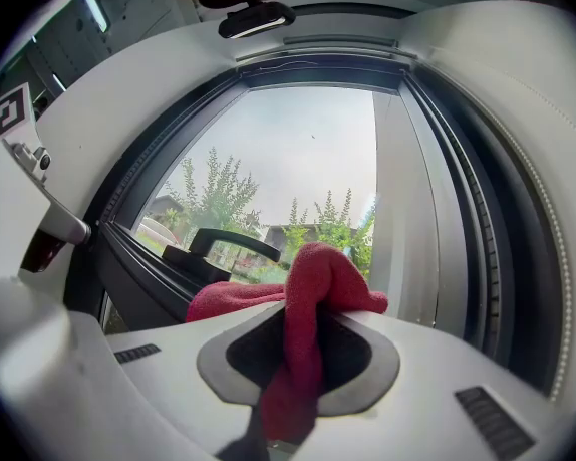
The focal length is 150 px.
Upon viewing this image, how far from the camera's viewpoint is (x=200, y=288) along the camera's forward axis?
0.143 meters

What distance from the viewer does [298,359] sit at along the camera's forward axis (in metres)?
0.078

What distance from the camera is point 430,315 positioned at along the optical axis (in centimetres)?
13.5

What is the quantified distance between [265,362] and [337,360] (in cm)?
4.2

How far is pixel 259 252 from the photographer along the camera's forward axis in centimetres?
17.2

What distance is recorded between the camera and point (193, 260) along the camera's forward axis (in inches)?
6.90

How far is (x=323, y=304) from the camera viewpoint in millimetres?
93

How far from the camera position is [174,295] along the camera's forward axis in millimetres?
116

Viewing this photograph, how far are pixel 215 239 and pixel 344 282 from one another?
0.167 meters

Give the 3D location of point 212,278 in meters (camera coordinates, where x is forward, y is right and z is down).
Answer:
(0.163, -0.088, 0.055)

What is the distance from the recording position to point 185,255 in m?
0.180

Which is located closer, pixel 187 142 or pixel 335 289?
pixel 335 289

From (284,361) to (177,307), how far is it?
0.336ft

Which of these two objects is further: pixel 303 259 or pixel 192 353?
pixel 303 259

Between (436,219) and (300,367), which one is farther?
(436,219)

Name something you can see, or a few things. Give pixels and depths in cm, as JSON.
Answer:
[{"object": "cloth", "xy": [305, 324], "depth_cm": 8.3}]

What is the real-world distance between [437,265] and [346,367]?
199mm

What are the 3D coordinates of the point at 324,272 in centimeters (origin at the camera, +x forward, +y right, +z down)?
(9.4, 2.3, 2.7)
